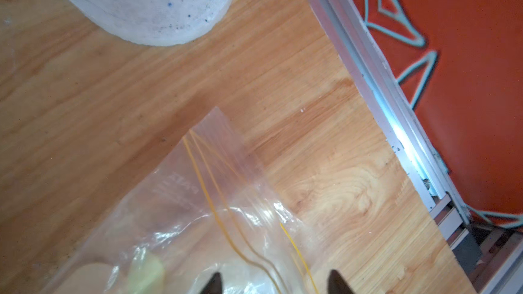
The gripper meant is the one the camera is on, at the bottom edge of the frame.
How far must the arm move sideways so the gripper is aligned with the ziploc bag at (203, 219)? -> Should be 0.055 m to the left.
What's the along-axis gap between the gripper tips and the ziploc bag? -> Approximately 0.055 m.
